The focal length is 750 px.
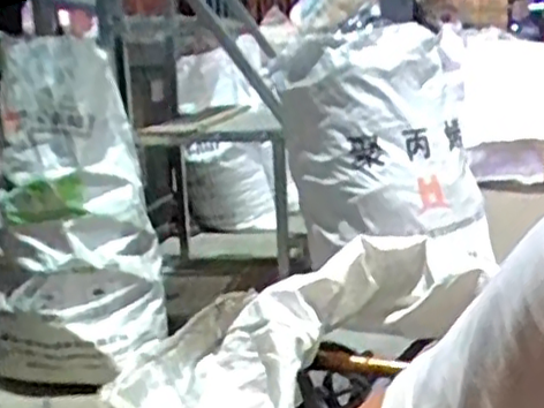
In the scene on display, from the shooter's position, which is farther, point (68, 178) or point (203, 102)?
point (203, 102)

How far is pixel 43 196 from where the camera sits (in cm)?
165.0

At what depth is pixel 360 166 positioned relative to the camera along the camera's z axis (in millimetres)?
1528

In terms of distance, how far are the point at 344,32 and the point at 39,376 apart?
1038mm

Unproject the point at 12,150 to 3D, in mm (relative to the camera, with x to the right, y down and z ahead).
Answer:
(-586, -121, 1715)

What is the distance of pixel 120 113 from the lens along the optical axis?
69.87 inches

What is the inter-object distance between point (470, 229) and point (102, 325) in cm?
84.4

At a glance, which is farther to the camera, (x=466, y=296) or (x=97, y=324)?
(x=97, y=324)

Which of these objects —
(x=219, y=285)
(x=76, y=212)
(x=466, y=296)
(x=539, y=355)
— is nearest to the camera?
(x=539, y=355)

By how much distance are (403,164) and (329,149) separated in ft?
0.52

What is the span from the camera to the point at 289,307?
729 millimetres

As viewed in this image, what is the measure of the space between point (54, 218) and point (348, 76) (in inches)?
27.99

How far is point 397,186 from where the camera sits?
154.1 cm

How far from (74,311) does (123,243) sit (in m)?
0.19

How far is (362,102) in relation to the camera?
5.043 feet

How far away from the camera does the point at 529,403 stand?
25.3cm

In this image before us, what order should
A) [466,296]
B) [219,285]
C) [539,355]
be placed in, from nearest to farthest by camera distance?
[539,355] → [466,296] → [219,285]

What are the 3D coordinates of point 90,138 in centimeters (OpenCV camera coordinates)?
(-40.5, -14.5, 169.0)

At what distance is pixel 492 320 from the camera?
27.0 centimetres

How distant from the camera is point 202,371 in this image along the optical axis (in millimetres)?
759

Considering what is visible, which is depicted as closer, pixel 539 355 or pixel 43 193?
pixel 539 355

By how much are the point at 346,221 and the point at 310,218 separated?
3.31 inches

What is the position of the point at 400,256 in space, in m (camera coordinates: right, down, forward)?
(0.143, 0.058, 0.829)
